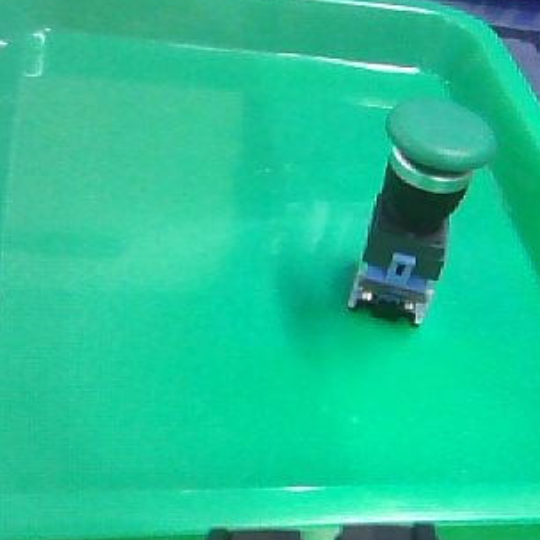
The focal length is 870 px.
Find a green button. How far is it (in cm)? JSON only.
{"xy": [439, 135], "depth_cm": 28.6}
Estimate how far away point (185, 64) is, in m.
0.436
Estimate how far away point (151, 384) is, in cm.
29.2
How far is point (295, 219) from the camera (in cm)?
37.0
